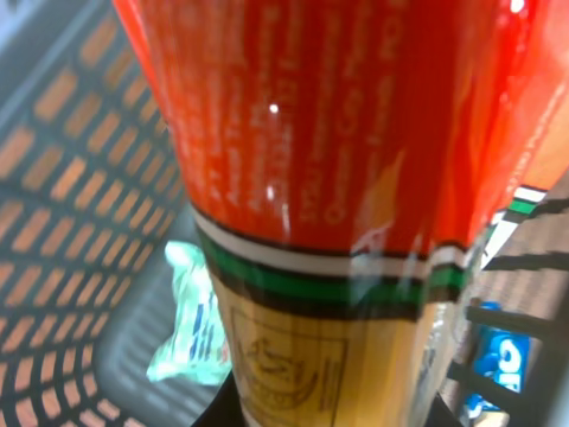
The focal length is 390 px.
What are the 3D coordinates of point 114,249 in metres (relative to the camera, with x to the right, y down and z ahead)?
(-0.137, 0.029, 0.325)

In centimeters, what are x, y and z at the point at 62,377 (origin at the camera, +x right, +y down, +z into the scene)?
(-18.3, 13.6, 33.5)

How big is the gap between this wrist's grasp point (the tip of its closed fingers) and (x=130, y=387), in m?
0.344

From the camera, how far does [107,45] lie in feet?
0.714

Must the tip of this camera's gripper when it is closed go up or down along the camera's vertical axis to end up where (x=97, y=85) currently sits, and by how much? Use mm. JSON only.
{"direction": "up", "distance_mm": 105}

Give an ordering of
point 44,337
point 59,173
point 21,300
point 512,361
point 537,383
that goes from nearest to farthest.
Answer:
point 537,383 → point 59,173 → point 21,300 → point 44,337 → point 512,361

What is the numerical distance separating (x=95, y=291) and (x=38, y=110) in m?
0.180

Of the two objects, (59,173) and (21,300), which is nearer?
(59,173)

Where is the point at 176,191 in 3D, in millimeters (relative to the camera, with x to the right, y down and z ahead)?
(-99, -20, 366)

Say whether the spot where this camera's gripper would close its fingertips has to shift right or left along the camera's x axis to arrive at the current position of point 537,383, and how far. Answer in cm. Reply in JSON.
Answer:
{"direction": "right", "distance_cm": 9.2}

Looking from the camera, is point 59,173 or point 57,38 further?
point 59,173

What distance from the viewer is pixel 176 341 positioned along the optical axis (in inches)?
13.43

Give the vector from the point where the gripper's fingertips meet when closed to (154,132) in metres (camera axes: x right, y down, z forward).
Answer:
(-0.102, -0.093, 0.196)

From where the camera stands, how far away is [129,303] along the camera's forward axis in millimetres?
384

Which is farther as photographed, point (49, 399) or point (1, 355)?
point (49, 399)

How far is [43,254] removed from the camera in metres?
0.257

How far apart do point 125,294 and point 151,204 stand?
0.101 meters

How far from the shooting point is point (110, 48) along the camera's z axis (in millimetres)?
220

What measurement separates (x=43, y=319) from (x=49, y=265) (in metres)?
0.053

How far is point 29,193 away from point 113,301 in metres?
0.174

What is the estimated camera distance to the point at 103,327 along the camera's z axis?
1.232ft

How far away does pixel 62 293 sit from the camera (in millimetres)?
295

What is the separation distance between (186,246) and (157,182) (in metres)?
0.074

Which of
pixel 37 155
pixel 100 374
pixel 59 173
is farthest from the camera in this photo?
pixel 100 374

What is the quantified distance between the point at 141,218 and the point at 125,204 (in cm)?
3.5

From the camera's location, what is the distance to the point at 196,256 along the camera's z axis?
1.167 feet

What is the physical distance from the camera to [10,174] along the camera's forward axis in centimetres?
20.5
